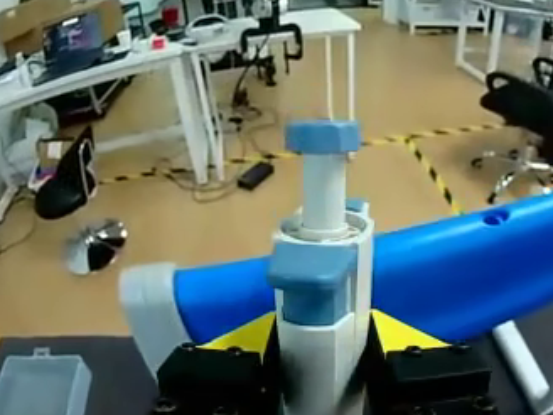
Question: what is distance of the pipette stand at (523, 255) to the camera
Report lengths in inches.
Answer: It's roughly 5.3 inches from the lens.

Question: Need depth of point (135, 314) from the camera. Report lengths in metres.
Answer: Depth: 0.119 metres.

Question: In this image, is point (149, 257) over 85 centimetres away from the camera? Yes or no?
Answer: Yes

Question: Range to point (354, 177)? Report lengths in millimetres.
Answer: That's 1808 millimetres.

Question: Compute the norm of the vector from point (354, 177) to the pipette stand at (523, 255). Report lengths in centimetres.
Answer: They're about 170.9 centimetres apart.

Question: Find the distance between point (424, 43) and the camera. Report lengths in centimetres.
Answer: Somewhere near 343.3 centimetres.

